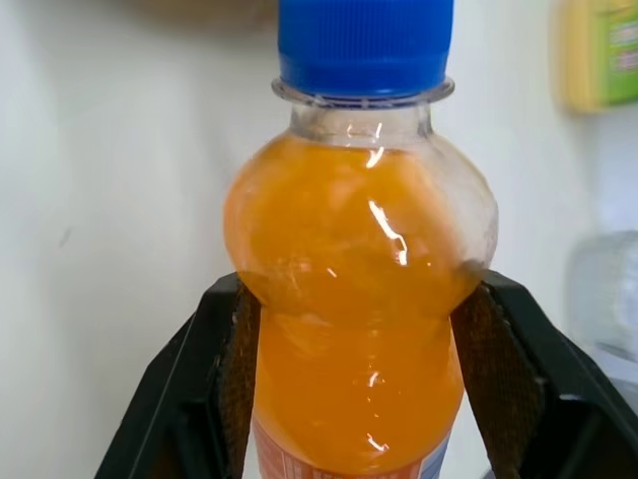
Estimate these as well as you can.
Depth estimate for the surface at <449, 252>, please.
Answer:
7.4 centimeters.
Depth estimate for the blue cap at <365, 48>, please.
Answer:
5.9 centimeters.
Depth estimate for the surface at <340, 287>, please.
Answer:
7.3 centimeters.
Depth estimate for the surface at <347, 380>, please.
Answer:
8.4 centimeters.
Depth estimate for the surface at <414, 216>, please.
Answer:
7.2 centimeters.
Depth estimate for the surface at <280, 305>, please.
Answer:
7.9 centimeters.
